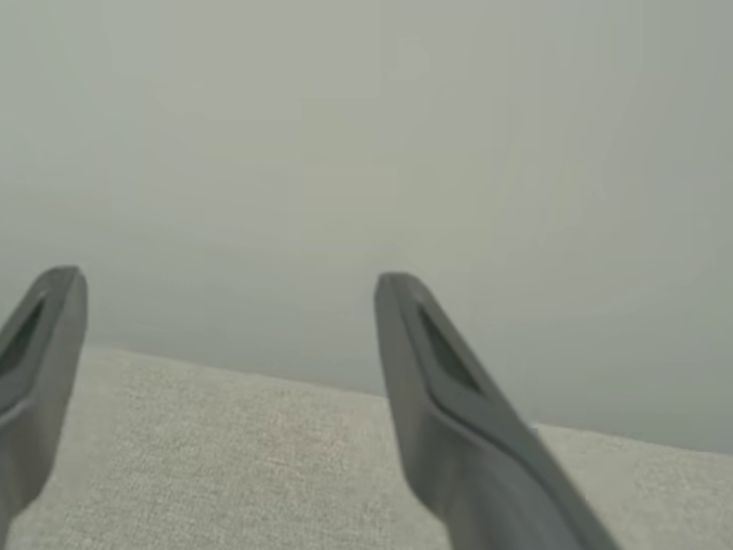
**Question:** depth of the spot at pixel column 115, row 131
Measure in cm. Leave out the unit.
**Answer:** 59.0

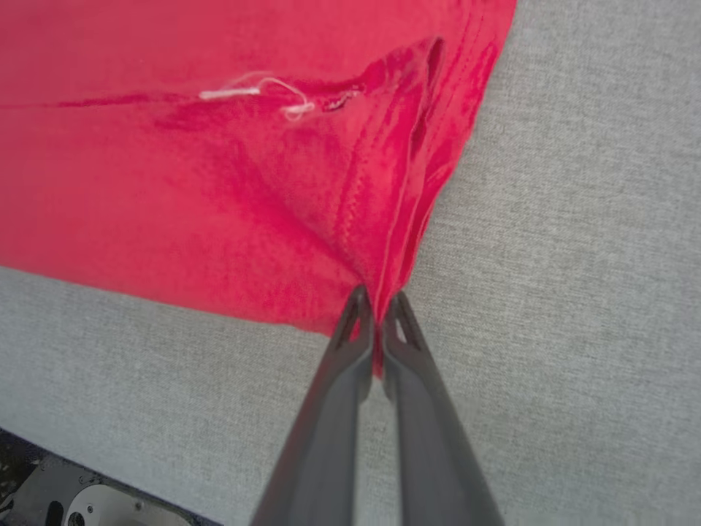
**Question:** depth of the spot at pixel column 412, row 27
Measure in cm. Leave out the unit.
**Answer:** 14.4

